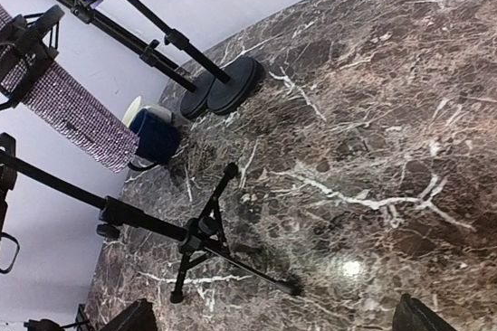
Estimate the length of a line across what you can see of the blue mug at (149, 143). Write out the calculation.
Physical span ≈ 8.0 cm
Edge pixels: (140, 157), (164, 121)
Span in pixels = √((164 - 140)² + (157 - 121)²) = 43 px
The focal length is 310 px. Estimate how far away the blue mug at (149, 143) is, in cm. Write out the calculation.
Depth = focal length · physical span / span in pixels = 310 · 8.0 / 43 = 57.7 cm
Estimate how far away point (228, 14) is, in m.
0.62
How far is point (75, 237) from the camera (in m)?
0.66
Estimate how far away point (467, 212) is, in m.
0.20
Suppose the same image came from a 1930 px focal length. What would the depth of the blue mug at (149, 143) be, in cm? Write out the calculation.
Depth = focal length · physical span / span in pixels = 1930 · 8.0 / 43 = 359.1 cm
